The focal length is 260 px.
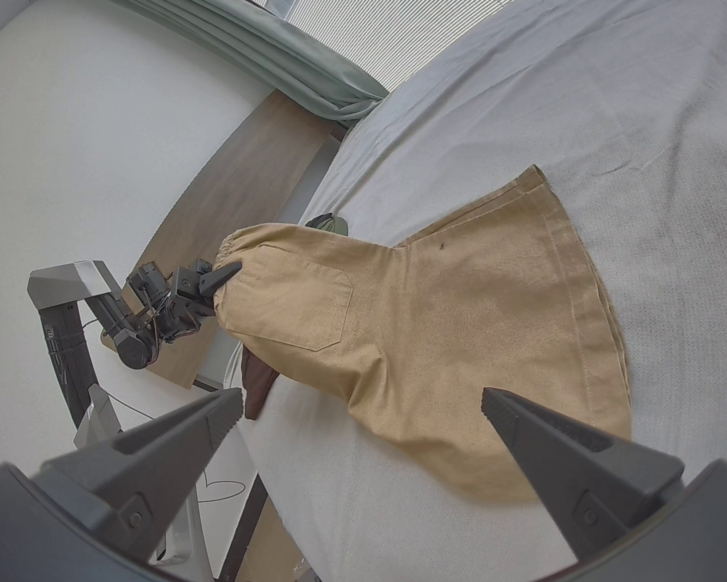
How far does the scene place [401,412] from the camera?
23.4 centimetres

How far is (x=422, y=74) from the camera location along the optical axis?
777 millimetres

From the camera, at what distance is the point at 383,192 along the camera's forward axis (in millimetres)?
515

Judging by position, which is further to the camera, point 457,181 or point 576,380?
point 457,181

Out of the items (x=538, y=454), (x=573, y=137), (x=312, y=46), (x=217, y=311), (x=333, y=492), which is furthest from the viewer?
(x=312, y=46)

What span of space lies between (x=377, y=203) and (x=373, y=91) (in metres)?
0.99

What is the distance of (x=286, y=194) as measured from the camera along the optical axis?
3.625ft

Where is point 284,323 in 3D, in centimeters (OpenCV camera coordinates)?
(-9.0, 3.7, 28.6)

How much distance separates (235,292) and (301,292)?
0.09 metres

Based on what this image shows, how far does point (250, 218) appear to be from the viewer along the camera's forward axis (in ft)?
3.33

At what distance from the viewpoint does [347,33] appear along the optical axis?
84.7cm

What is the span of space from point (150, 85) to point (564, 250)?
5.390ft

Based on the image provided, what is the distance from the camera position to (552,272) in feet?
0.59

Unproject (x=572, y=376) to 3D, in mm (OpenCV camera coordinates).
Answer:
(139, 60, 141)

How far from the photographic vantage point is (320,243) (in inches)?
13.27

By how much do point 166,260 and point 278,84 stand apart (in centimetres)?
101.6

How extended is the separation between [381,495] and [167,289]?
393 mm

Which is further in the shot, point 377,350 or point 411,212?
point 411,212

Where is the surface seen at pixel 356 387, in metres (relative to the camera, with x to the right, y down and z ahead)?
(-0.007, 0.103, 0.269)

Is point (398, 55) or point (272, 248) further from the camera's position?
point (398, 55)

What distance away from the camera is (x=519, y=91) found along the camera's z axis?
287 millimetres

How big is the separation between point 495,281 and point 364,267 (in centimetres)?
17.3

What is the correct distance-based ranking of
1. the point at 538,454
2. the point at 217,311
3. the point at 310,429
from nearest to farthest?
the point at 538,454, the point at 217,311, the point at 310,429
